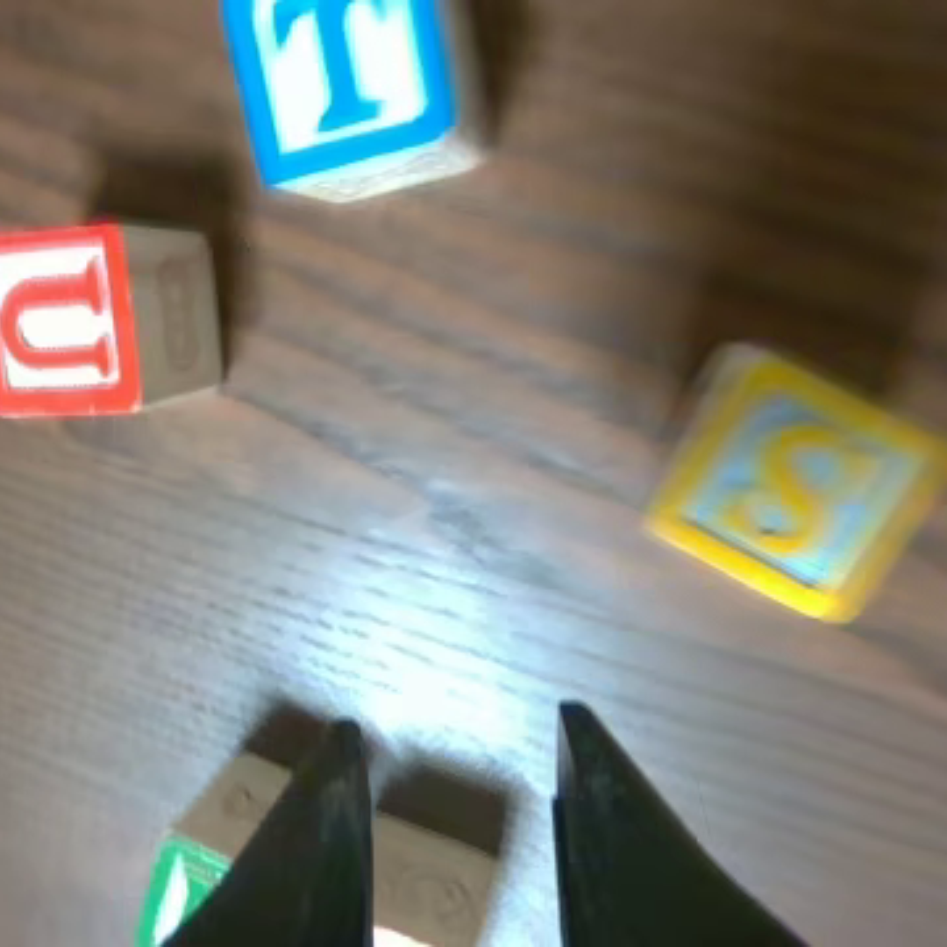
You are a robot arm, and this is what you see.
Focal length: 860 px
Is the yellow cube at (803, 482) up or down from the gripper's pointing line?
up
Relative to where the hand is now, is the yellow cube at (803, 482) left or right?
right
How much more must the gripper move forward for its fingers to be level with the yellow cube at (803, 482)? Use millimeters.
36 mm
